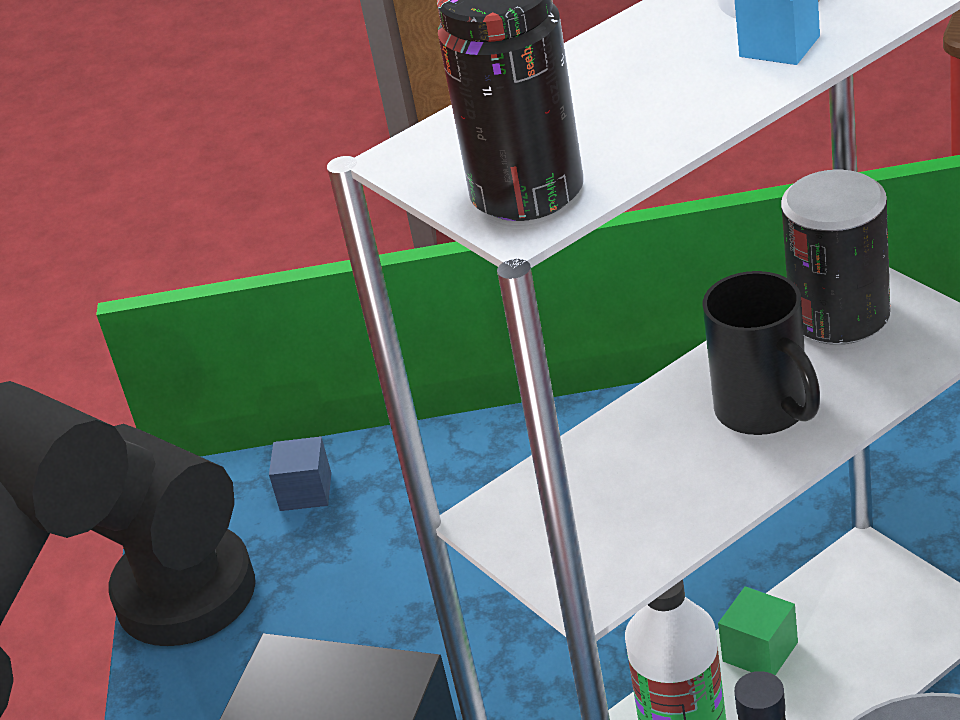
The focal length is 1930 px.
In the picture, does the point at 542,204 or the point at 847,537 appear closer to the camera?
the point at 542,204

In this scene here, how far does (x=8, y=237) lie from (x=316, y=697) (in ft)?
8.803

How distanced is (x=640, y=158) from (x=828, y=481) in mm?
711

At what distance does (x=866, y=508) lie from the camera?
1.666 meters

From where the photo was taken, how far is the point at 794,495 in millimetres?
1303

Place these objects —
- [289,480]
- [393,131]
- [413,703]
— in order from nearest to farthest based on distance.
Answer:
[413,703], [289,480], [393,131]

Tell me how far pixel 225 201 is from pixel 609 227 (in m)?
2.187

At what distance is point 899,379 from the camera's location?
137.4 cm

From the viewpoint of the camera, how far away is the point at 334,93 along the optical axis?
4256mm

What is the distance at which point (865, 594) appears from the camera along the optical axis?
162.0 centimetres

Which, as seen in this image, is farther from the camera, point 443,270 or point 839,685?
point 443,270

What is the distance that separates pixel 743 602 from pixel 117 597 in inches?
22.00

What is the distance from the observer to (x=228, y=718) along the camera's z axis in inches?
59.35

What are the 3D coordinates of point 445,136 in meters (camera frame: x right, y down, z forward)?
(-0.021, -0.134, 1.159)

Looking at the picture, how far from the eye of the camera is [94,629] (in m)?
3.045

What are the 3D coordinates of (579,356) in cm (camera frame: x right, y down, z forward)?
(10.3, -0.4, 199.4)

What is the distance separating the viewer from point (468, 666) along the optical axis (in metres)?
1.413
